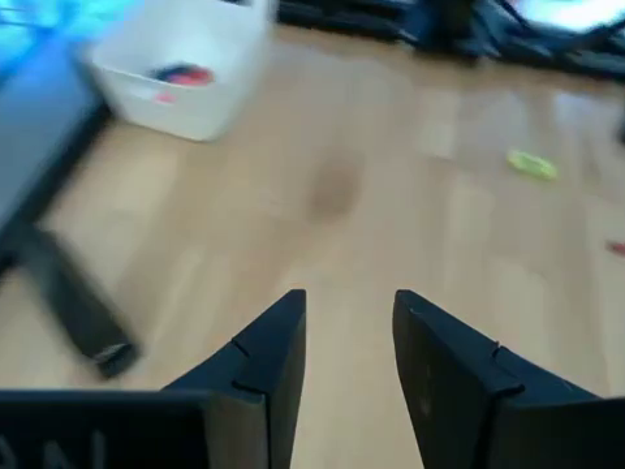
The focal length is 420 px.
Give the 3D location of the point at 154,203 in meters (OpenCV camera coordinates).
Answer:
(-0.159, -0.031, 0.424)

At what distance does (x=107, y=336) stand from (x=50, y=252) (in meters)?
0.096

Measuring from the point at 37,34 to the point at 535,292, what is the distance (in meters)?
0.735

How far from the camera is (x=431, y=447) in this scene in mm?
81

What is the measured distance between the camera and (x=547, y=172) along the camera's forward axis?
45.4 cm

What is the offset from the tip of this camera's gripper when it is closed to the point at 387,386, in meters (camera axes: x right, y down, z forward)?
(0.049, 0.101, 0.226)

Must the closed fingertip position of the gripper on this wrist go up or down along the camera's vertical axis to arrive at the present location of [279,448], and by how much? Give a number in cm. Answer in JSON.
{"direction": "down", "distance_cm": 1.7}

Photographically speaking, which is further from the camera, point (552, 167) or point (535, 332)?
point (552, 167)

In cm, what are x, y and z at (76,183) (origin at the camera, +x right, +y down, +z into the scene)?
(-24.4, -5.3, 43.4)

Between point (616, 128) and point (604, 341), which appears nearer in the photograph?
point (604, 341)

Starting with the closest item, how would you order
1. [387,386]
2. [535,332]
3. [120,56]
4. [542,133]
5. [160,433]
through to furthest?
[160,433]
[387,386]
[535,332]
[120,56]
[542,133]

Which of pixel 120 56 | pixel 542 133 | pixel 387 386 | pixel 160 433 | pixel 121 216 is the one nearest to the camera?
pixel 160 433

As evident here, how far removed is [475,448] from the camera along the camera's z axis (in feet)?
0.203

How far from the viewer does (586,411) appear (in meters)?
0.039

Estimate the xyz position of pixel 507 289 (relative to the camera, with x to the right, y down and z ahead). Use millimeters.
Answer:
(179, 51, 384)

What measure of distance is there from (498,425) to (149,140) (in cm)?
48.0

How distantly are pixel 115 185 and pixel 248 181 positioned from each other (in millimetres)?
136

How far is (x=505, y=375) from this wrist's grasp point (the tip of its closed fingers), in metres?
0.051

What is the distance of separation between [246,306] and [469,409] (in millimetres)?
318

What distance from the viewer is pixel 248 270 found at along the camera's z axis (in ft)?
1.271

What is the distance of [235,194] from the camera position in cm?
43.3

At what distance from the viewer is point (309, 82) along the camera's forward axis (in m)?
0.528

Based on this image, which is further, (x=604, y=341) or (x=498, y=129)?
(x=498, y=129)

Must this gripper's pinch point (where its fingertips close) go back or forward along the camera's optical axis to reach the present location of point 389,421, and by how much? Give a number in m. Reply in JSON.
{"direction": "forward", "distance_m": 0.212}

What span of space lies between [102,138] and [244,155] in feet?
0.526

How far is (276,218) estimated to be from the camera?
41.8 centimetres

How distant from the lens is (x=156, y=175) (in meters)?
0.443
